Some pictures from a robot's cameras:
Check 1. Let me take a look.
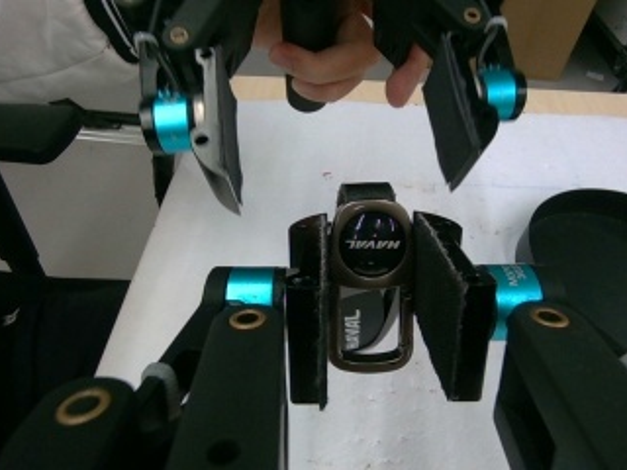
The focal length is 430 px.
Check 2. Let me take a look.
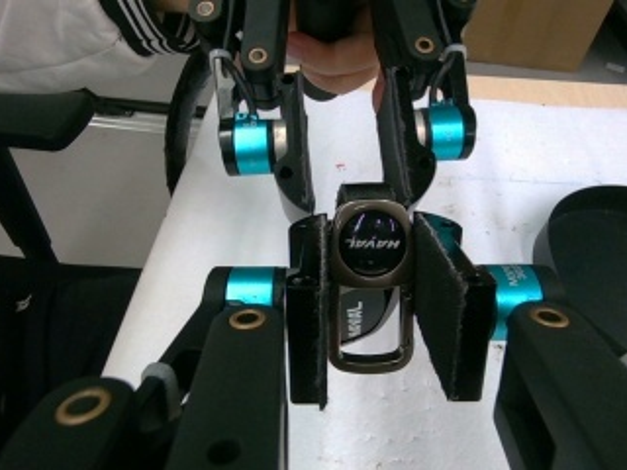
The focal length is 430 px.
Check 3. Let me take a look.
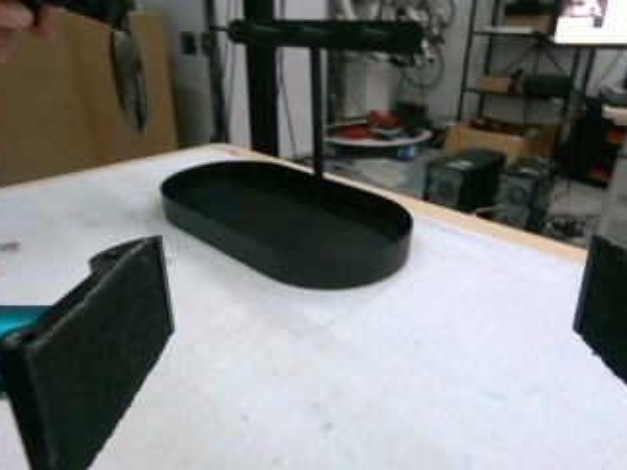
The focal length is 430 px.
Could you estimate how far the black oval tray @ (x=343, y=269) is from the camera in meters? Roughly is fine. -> 0.33
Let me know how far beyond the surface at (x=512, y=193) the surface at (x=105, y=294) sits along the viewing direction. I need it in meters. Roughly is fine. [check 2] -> 0.13
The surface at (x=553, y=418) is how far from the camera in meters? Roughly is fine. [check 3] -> 0.22
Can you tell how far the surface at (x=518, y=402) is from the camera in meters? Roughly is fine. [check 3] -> 0.23
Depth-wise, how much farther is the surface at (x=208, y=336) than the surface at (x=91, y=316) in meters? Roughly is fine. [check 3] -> 0.22
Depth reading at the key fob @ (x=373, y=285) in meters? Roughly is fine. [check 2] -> 0.09
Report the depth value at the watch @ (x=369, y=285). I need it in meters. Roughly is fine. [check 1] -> 0.09
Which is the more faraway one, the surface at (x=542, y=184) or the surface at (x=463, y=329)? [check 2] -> surface at (x=542, y=184)
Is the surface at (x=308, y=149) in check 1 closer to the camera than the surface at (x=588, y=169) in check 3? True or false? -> true
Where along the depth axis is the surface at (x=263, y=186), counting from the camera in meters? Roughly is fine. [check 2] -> 0.38
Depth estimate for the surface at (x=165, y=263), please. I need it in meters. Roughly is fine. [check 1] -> 0.34
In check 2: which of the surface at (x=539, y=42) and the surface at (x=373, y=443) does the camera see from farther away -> surface at (x=539, y=42)
